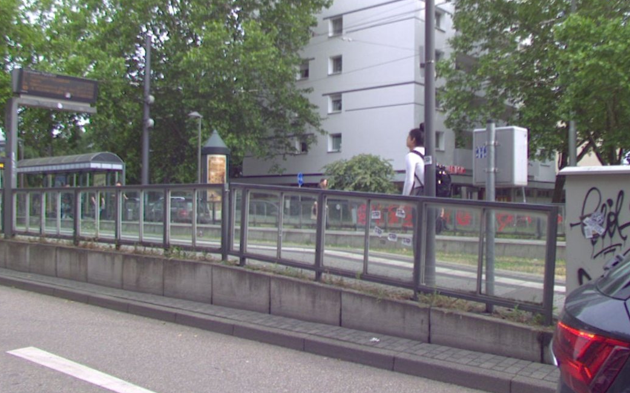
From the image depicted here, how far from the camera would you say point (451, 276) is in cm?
654

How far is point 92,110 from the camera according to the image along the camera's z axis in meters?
12.6

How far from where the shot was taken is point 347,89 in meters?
42.9

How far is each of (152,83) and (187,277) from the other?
3959 centimetres

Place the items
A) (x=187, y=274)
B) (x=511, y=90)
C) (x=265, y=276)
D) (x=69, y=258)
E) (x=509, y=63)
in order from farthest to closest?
(x=511, y=90) > (x=509, y=63) > (x=69, y=258) > (x=187, y=274) > (x=265, y=276)

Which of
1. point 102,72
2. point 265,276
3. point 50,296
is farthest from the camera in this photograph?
point 102,72

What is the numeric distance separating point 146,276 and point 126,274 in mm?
484

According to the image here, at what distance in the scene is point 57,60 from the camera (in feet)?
140

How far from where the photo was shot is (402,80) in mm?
39842

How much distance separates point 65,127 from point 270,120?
16.4 m

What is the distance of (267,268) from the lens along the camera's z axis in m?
6.88

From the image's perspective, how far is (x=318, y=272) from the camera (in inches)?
259

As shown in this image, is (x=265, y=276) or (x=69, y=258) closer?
(x=265, y=276)

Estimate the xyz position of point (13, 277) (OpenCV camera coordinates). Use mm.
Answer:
(-5068, 1319, 10146)

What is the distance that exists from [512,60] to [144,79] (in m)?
23.8

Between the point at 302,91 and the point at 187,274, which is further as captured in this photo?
the point at 302,91

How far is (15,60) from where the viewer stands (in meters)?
48.4

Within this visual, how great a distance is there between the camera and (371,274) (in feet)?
19.3

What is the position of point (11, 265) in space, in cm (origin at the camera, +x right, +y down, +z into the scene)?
(-550, 121, 1096)

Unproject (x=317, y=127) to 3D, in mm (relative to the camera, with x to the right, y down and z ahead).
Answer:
(171, -4600, 41090)

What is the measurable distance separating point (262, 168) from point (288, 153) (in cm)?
299

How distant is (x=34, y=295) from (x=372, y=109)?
3421cm

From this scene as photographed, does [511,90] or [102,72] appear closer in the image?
[102,72]
